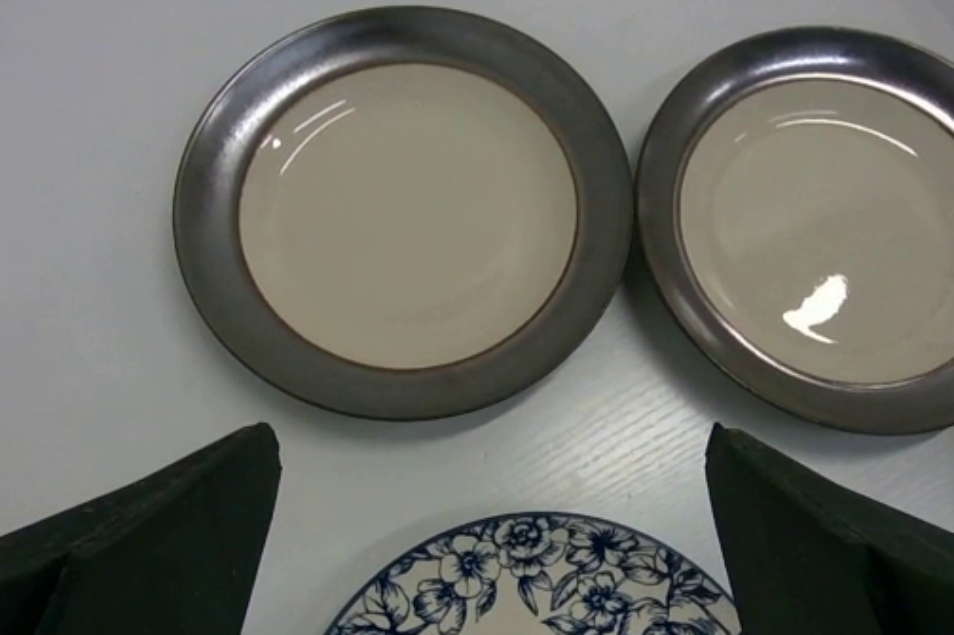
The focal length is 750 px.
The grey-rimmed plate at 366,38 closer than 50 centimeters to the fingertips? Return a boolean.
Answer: True
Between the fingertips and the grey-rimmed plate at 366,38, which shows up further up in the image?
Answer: The grey-rimmed plate at 366,38
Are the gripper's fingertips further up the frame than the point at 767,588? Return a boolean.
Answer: True
